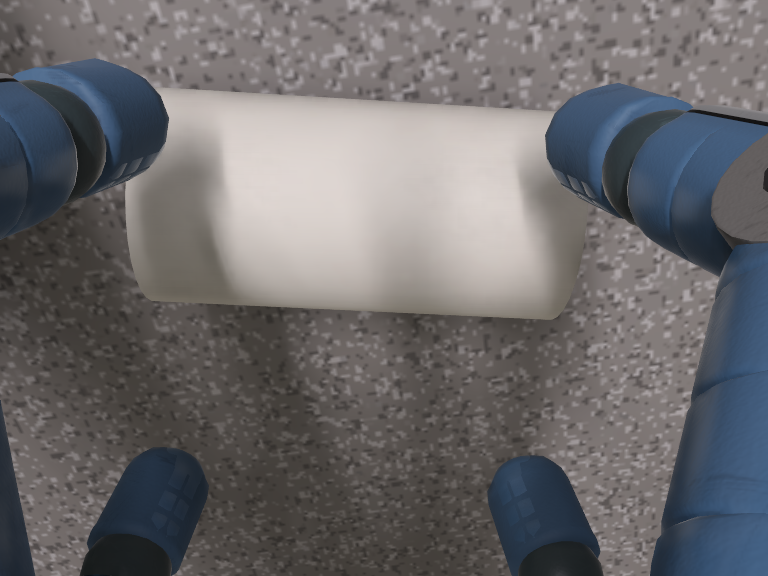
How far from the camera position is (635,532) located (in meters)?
0.31

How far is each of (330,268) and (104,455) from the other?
164mm

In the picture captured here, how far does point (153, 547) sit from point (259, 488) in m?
0.15

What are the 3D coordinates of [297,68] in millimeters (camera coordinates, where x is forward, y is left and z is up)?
(214, 26, 67)

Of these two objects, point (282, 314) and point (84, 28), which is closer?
point (84, 28)

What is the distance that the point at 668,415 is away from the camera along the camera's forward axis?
0.28 m

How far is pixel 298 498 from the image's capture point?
0.30 metres

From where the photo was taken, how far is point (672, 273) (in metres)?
0.25

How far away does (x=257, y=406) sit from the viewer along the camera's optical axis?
0.28 m

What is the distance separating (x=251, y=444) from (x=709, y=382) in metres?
0.24

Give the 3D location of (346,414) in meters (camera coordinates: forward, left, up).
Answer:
(0.279, 0.015, -0.050)

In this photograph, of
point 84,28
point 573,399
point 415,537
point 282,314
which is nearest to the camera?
point 84,28

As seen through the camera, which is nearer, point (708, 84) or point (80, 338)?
point (708, 84)

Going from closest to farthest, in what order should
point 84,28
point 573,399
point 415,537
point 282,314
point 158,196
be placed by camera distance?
point 158,196
point 84,28
point 282,314
point 573,399
point 415,537

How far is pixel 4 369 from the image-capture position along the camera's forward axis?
266 millimetres

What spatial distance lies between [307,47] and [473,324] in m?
0.11

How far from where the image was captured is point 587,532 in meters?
0.16

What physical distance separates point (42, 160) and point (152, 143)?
3.4 cm

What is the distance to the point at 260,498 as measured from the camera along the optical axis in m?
0.30

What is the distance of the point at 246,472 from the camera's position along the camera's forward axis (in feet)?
0.96

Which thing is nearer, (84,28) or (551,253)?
(551,253)

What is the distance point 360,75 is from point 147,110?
0.10 meters

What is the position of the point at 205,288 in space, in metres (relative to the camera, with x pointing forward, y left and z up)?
(0.186, 0.047, 0.000)
